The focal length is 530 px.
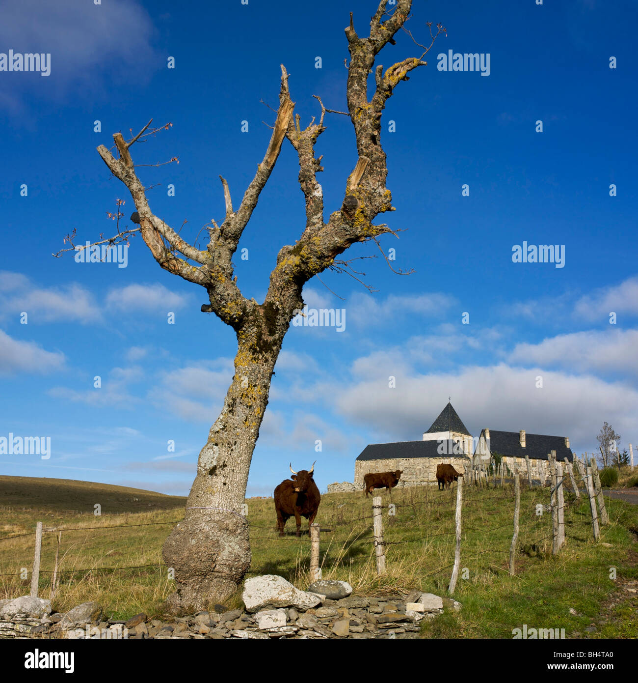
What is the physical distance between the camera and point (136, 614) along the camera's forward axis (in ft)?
22.7

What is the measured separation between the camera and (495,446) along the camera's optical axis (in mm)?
58906

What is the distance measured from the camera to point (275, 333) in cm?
799

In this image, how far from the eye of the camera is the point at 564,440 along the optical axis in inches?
2589

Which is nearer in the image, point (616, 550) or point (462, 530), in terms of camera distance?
point (616, 550)

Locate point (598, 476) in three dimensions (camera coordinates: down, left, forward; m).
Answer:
(4.06, -8.42, 15.96)

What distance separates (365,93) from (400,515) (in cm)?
1413

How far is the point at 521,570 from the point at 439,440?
5210 centimetres

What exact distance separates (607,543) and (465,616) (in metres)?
7.46

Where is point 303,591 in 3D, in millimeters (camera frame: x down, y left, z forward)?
(3098, 192, 6555)

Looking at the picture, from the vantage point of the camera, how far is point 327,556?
39.3ft

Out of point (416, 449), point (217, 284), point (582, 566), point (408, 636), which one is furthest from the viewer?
point (416, 449)

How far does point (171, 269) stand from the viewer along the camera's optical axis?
8125 millimetres

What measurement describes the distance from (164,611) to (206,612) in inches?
29.0

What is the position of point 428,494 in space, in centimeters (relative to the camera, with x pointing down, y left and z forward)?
(731, -526, 2539)

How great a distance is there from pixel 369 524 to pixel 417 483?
35738mm

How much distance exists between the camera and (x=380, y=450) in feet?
198

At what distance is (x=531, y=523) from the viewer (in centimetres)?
1546

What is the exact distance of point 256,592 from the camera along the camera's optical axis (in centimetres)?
638

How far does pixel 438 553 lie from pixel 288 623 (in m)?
6.53

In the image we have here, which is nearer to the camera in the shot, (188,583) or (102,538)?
(188,583)

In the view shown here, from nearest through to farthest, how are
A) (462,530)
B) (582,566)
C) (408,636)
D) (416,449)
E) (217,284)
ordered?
(408,636), (217,284), (582,566), (462,530), (416,449)

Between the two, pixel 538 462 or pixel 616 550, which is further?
pixel 538 462
